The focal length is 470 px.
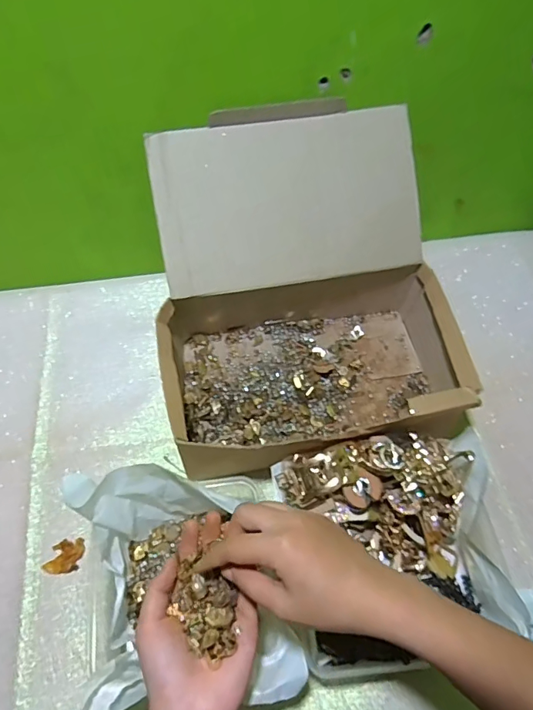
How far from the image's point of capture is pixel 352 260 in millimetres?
608

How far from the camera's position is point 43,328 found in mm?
656

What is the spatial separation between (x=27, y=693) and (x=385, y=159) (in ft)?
2.19

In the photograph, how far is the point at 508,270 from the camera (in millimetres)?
703

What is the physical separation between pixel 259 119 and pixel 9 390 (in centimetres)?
46.1

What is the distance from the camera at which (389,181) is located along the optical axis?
57.2 centimetres

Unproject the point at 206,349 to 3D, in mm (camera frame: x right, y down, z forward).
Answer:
(-82, -7, 637)

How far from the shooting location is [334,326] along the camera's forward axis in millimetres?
665

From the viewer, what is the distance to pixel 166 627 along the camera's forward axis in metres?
0.34

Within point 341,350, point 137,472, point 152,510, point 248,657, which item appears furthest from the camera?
point 341,350

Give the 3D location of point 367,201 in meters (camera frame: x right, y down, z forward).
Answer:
(0.125, -0.191, 0.586)

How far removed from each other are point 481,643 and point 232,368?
0.41m

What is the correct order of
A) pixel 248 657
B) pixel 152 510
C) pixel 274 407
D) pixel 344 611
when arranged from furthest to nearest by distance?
pixel 274 407 > pixel 152 510 > pixel 248 657 > pixel 344 611

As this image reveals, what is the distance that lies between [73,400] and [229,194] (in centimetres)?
32.6

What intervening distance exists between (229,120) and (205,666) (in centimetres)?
53.1

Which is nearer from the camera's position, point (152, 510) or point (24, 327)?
point (152, 510)

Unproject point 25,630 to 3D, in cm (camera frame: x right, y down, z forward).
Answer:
(-23.5, 26.9, 46.1)

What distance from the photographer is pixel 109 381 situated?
621mm

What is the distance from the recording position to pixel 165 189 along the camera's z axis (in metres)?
0.55

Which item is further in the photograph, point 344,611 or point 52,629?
point 52,629

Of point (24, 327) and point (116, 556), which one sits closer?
point (116, 556)

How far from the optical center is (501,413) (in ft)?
1.89

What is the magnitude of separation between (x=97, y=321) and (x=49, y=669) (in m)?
0.41
